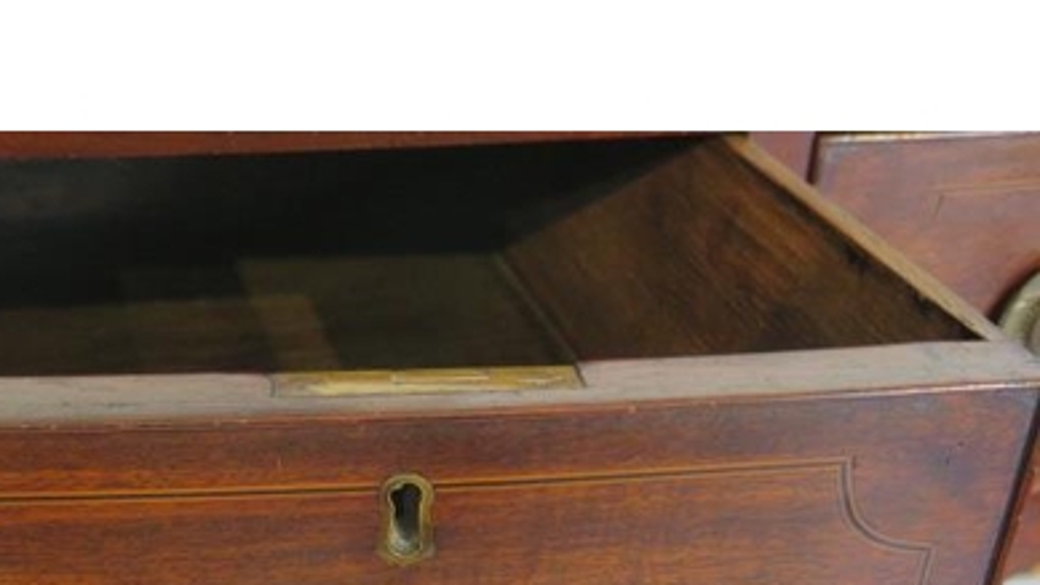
How far away from the viewer does the brass hardware seen at (431,380) sit?
Options: 31.7 cm | 16.1 cm | 62.6 cm
=> 62.6 cm
What length does the brass hardware seen at (431,380) have?
Options: 13.9 cm | 8.0 cm
=> 8.0 cm
